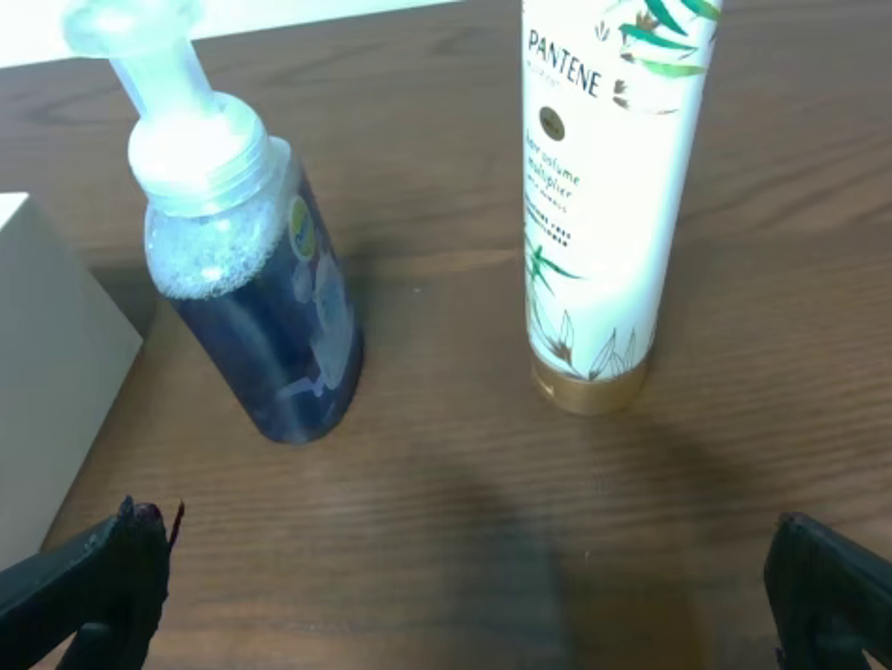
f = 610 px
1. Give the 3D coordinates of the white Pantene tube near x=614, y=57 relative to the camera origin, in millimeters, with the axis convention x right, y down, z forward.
[34, -64, 138]
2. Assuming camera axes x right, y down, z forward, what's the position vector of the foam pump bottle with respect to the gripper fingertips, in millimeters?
[-70, -61, 94]
